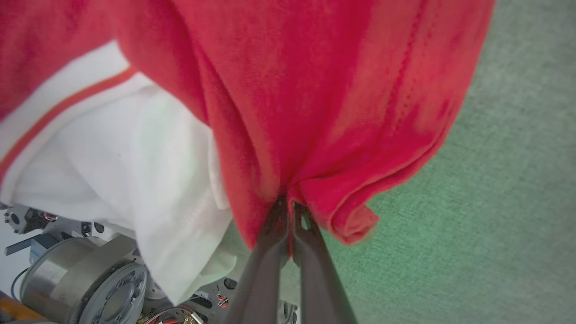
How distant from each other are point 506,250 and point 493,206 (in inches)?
0.99

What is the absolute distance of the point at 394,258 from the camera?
0.11 metres

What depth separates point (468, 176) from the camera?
0.288 ft

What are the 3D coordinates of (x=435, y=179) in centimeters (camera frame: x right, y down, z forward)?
(6.2, 0.7, 9.1)

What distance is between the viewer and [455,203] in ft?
0.31

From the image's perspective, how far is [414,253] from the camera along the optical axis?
0.348 ft

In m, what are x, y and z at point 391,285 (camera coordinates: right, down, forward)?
(0.055, 0.065, 0.114)

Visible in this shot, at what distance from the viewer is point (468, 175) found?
88mm

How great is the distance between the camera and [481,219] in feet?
0.30

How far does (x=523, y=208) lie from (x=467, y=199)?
0.02m

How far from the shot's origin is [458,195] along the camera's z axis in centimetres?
9.2

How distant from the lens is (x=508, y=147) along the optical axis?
0.261ft

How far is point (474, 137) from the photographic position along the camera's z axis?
8.2cm

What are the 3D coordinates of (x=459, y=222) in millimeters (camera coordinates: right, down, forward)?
(76, 27, 96)
